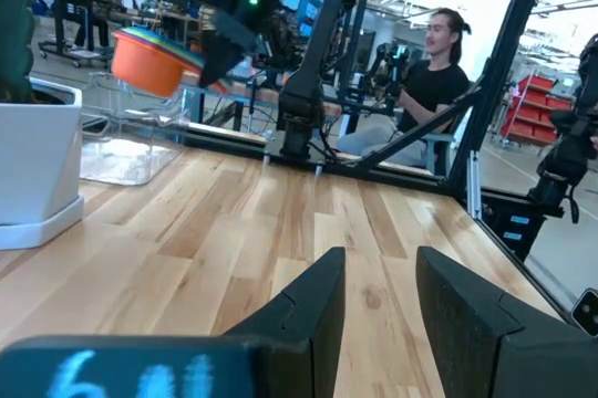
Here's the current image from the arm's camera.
How far from the tips of my gripper is the white pot seen at 38,136?
A. 28.8 inches B. 14.0 inches
B. 14.0 inches
